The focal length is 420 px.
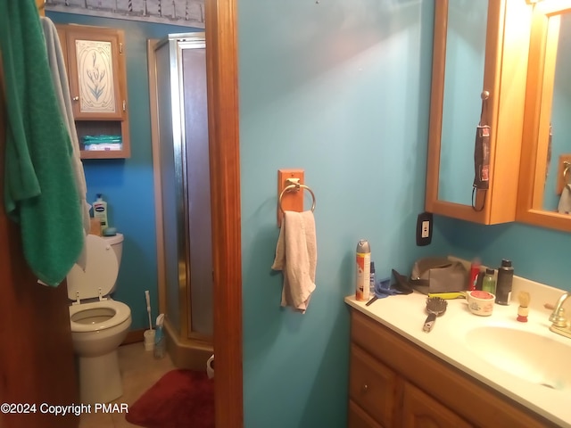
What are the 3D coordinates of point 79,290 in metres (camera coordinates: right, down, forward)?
(-1.18, 0.44, 2.44)

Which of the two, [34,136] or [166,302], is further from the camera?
[166,302]

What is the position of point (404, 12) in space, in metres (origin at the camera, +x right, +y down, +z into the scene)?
(0.42, -0.72, 1.50)

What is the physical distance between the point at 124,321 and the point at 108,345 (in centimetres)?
14

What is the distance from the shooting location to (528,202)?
4.73 feet

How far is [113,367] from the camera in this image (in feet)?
7.54

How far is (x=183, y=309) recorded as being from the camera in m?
2.55

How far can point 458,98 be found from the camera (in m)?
1.57

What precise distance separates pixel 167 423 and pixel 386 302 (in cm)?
129

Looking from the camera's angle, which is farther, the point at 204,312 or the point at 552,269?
the point at 204,312

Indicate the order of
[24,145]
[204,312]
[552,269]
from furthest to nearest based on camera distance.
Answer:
[204,312] → [552,269] → [24,145]

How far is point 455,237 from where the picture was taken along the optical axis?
5.79ft

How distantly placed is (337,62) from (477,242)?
0.89 m

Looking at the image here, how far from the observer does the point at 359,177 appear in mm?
1521

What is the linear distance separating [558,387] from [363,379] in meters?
0.60

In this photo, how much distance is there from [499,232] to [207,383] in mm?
1724

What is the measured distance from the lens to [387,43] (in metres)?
1.48

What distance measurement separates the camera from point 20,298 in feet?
4.49

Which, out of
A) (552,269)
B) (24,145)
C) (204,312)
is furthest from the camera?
(204,312)

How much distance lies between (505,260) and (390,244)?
0.40 meters

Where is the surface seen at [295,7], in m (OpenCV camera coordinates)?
(0.03, -0.64, 1.30)

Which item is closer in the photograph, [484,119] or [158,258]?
[484,119]

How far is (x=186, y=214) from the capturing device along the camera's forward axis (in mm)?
2438
